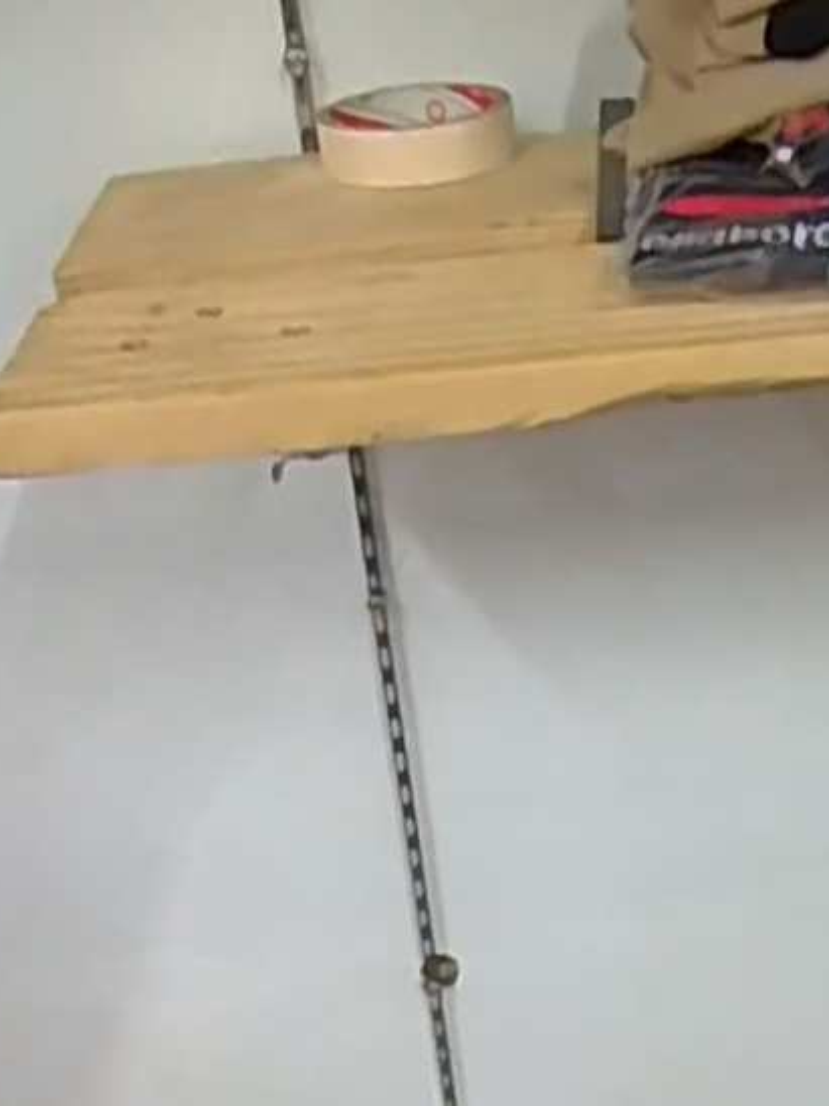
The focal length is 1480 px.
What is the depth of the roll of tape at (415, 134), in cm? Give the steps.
Opposite edges: (317, 146), (514, 124)
Actual span ≈ 8.7 cm
Apparent span = sqrt((514 - 317)^2 + (146 - 124)^2) = 198 px
Distance = focal length * actual span / apparent span = 1480 * 8.7 / 198 = 65.0 cm
